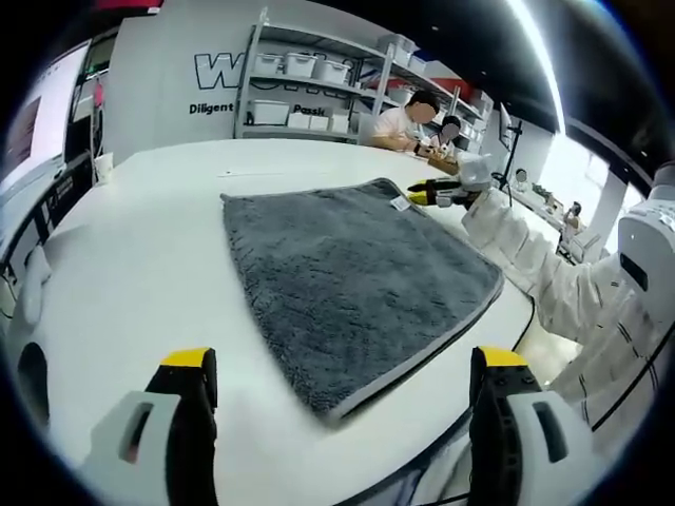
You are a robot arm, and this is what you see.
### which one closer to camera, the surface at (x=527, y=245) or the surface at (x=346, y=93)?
The surface at (x=527, y=245).

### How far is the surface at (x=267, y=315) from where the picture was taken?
About 17.3 cm.

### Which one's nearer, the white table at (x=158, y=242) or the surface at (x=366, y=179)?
The white table at (x=158, y=242).

